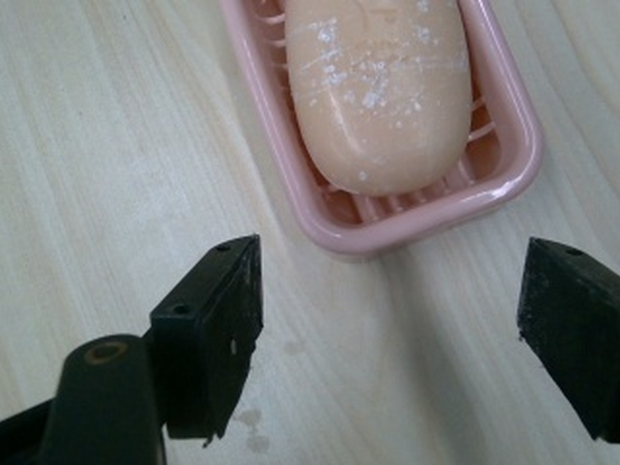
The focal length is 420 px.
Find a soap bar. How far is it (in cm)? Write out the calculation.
Pixel: (376, 51)
Edge pixels: (293, 97), (471, 97)
Span in pixels = 471 - 293 = 178 px
Physical span: about 5.6 cm
Distance = focal length * physical span / span in pixels = 420 * 5.6 / 178 = 13.2 cm
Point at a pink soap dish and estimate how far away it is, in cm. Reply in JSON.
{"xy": [355, 223], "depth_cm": 14.1}
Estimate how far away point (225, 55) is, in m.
0.176
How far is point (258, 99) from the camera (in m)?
0.140
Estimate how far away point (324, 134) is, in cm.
13.0
